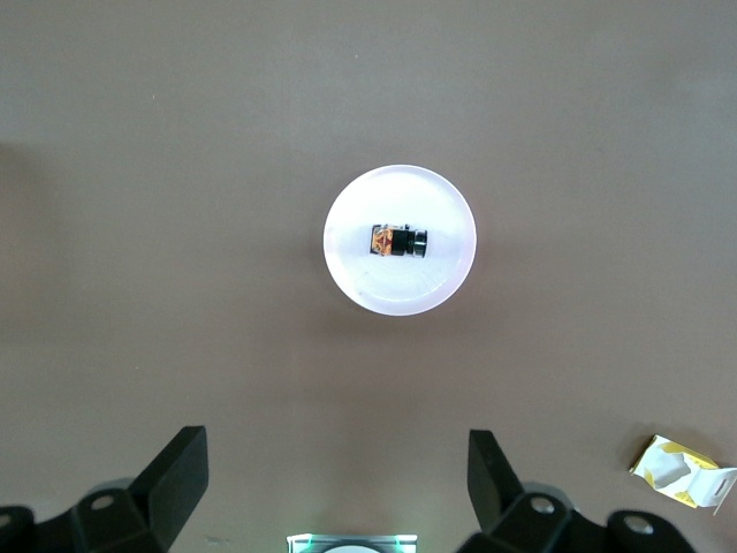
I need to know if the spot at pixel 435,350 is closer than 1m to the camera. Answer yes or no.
Yes.

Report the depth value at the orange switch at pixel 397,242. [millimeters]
528mm.

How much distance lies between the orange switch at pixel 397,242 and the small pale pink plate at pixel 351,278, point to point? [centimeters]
7.9cm.

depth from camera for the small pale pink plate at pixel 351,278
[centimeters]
56.4cm.

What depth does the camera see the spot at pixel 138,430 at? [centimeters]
62.5cm.

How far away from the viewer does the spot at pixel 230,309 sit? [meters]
0.579m.

